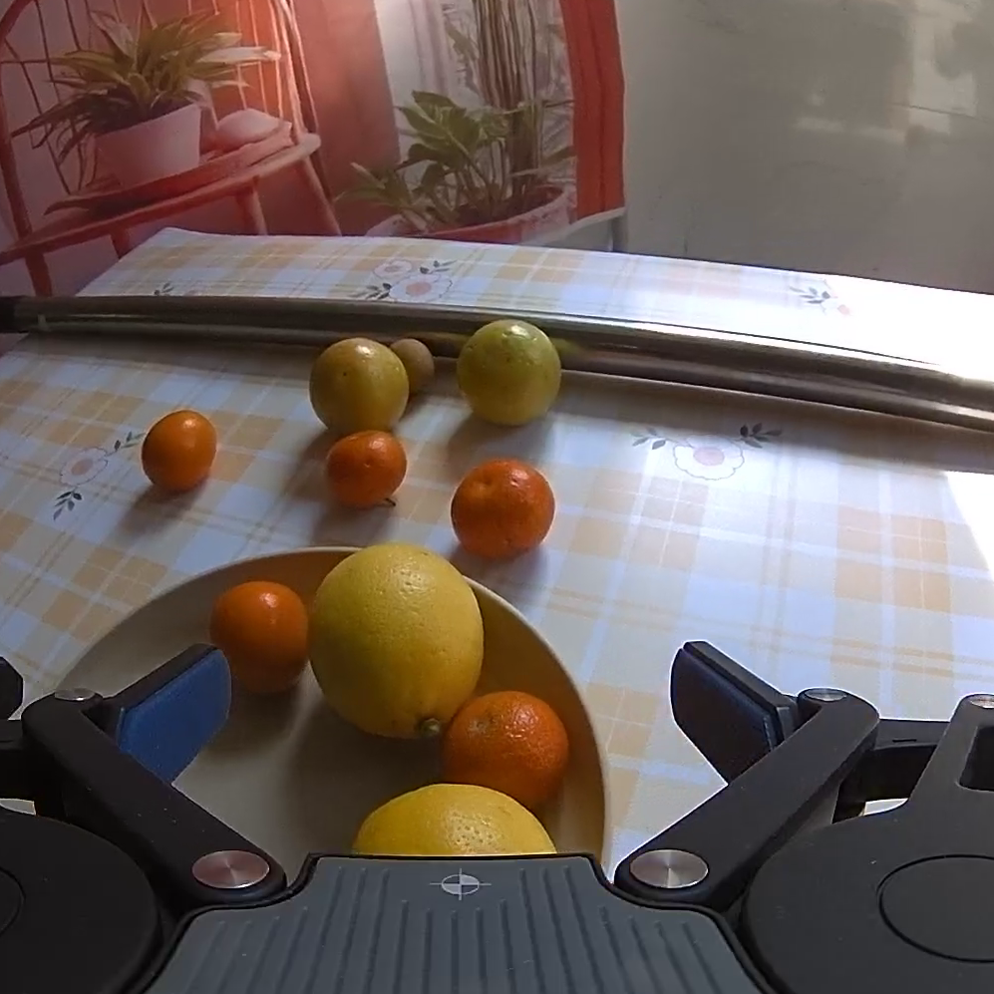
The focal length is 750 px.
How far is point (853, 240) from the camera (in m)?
1.236
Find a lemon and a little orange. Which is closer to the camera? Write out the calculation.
Lemon: pixel (444, 817), depth ≈ 16.3 cm
Little orange: pixel (504, 505), depth ≈ 26.9 cm
Depths: 16.3 < 26.9
Closer to the camera: lemon
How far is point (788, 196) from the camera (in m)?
1.233
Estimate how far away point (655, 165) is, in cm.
127.9
